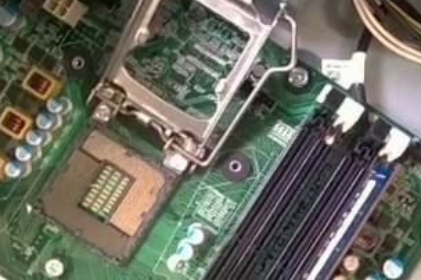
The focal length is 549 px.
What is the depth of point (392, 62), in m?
0.229
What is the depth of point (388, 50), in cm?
22.9
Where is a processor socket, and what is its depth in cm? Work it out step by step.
Location: (110, 189)
Endpoints: (63, 166), (148, 221)
Apparent span = sqrt((148 - 63)**2 + (221 - 166)**2) = 101 px
True span ~ 4.0 cm
Depth = focal length * true span / apparent span = 549 * 4.0 / 101 = 21.7 cm
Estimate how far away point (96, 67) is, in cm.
21.8
